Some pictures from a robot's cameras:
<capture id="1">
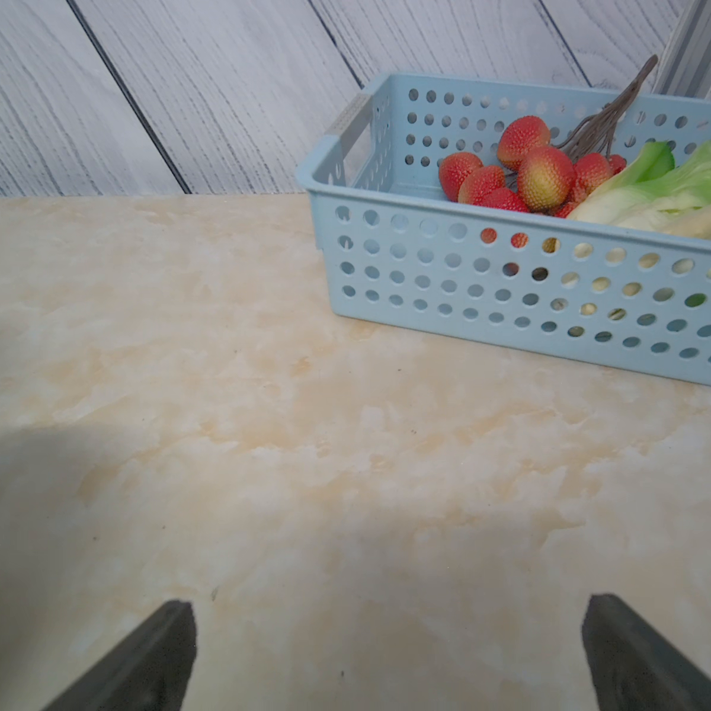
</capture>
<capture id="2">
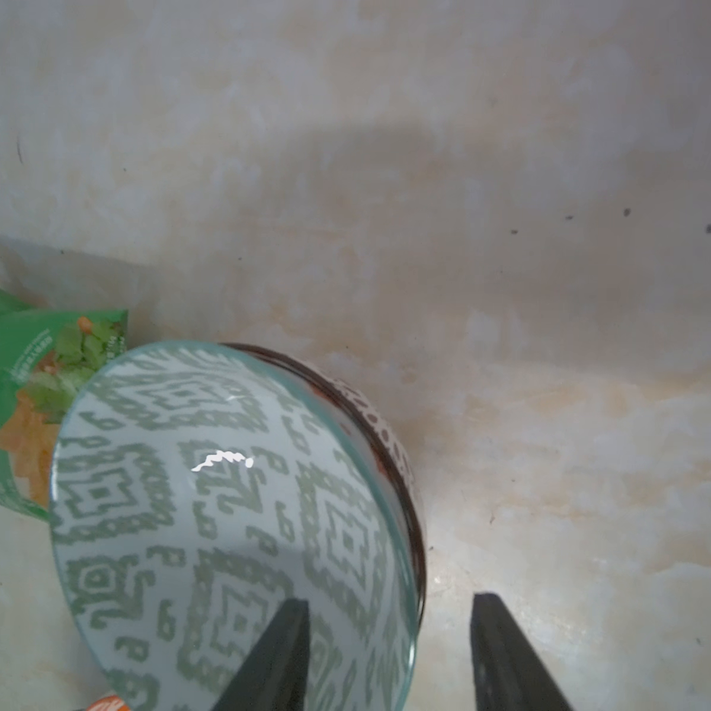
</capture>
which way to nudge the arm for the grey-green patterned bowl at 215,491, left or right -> left
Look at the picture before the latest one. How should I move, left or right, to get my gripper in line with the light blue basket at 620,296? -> right
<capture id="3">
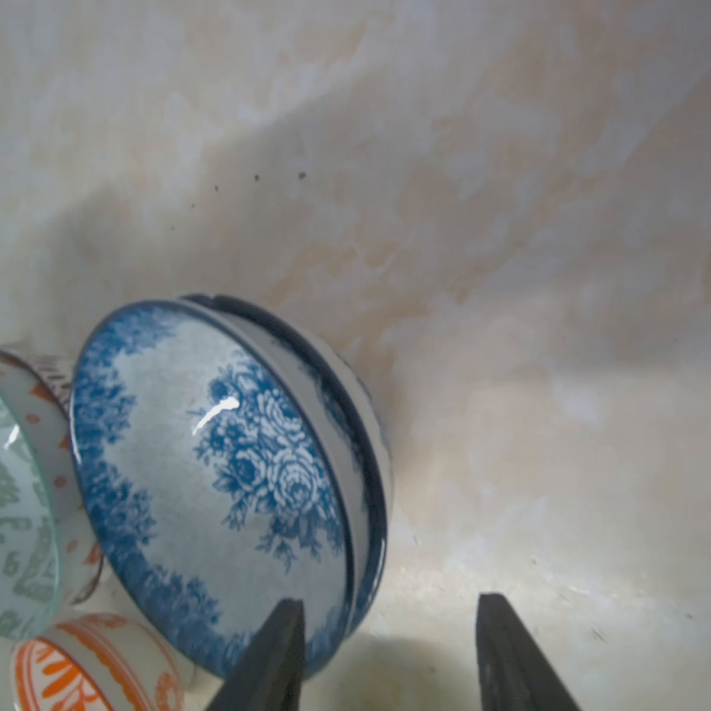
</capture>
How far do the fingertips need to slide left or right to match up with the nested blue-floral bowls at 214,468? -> left: 7.2 centimetres
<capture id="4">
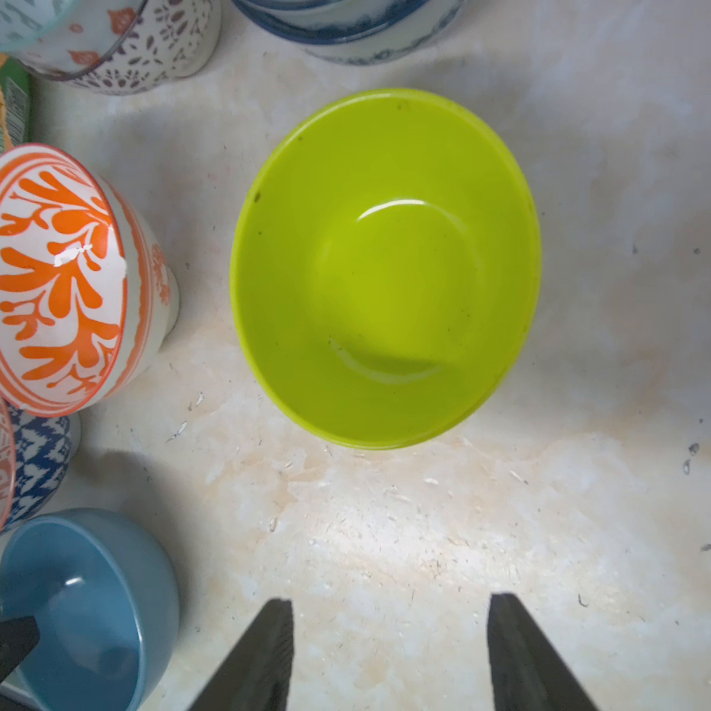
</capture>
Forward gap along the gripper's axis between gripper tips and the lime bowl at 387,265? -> 11.0 centimetres
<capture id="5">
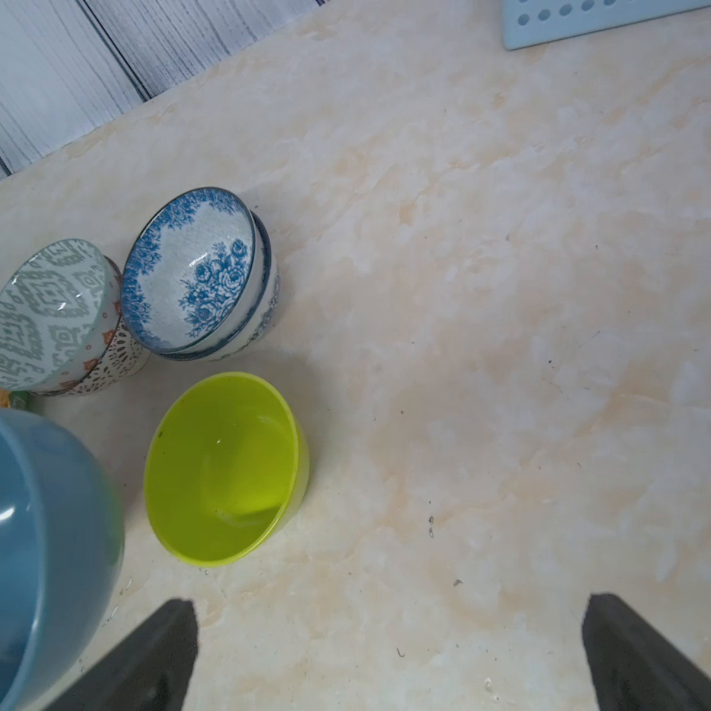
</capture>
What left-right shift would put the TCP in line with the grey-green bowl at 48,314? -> left: 27.8 centimetres
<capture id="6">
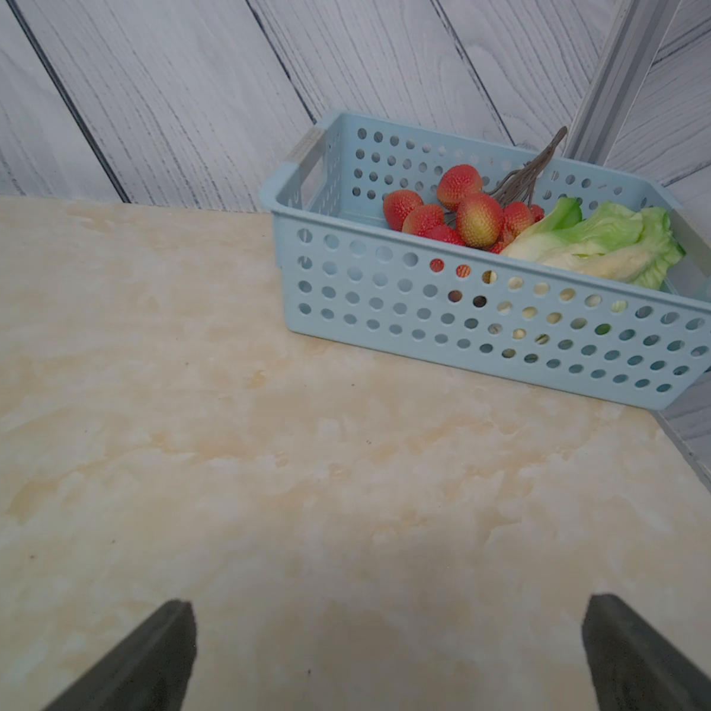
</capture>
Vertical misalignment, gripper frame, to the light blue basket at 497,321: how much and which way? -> up: 0.6 centimetres
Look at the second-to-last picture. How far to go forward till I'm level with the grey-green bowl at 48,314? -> 24.7 centimetres
